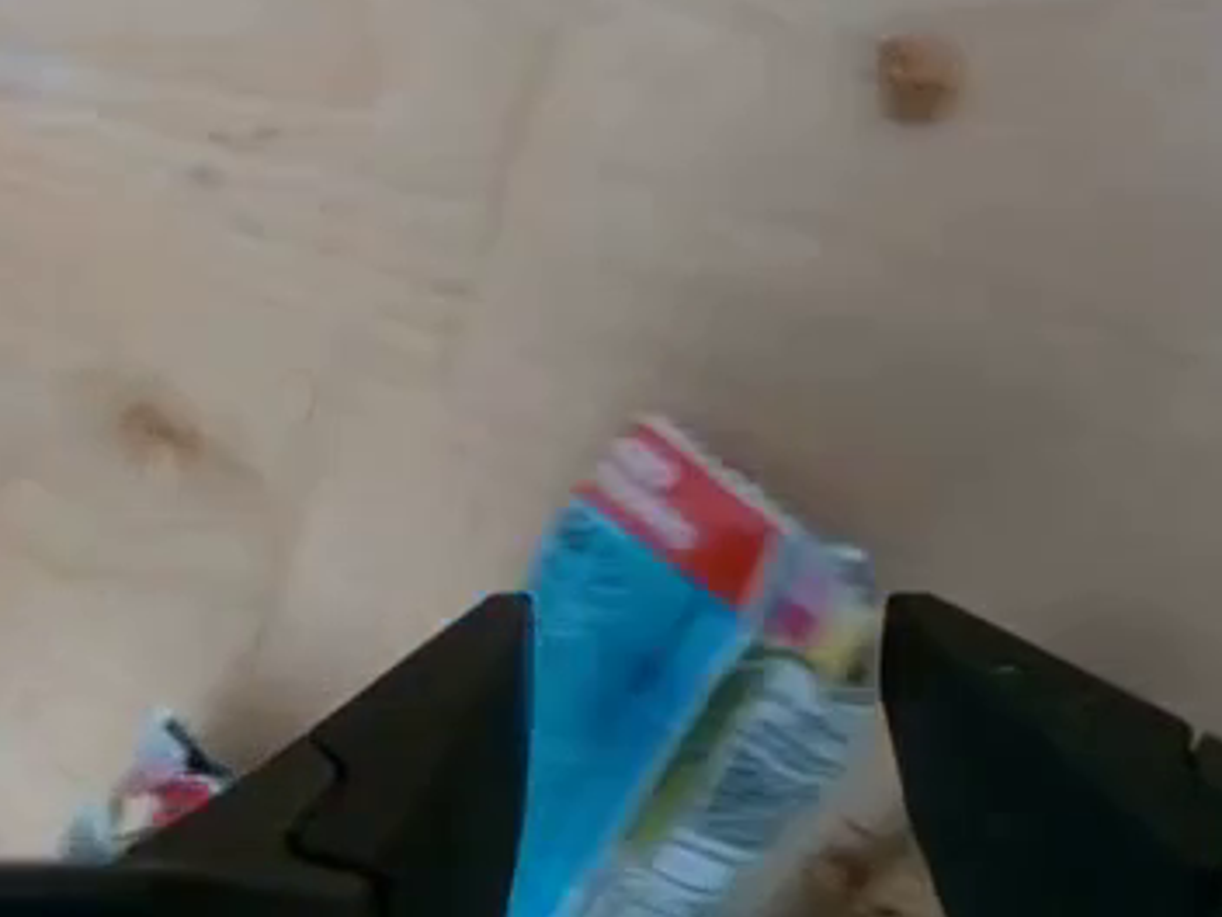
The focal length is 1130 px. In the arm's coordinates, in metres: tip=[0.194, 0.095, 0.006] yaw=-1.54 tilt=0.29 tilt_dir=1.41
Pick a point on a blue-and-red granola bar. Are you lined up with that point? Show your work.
Blue-and-red granola bar: pixel (678, 682)
Going straight down, the gripper lands at: (722, 616)
Gap right in the image ≈ -0.003 m
Gap up in the image ≈ -0.007 m
Image right, in the arm's axes = (cos(yaw), sin(yaw)) = (cos(-1.54), sin(-1.54)) = (0.031, -1.000)
Image up, in the arm's axes = (-sin(yaw), cos(yaw)) = (1.000, 0.031)
Move = gap right × image right + gap up × image up = -0.003 × (0.031, -1.000) + (-0.007) × (1.000, 0.031) = (-0.007, 0.003) m
Target = tip + move = (0.194, 0.095) + (-0.007, 0.003) = (0.187, 0.098) m
Distance to move = √((-0.007)² + 0.003²) = 0.008 m
Lined up (within 0.02 m)? 0.008 < 0.02, so yes
